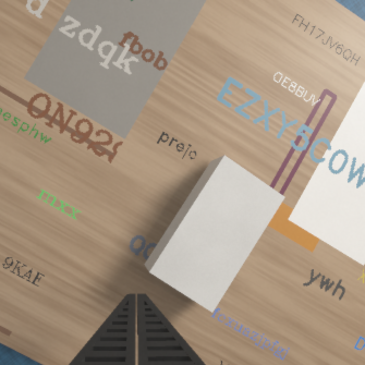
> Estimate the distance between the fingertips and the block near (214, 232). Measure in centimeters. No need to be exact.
7 centimeters.
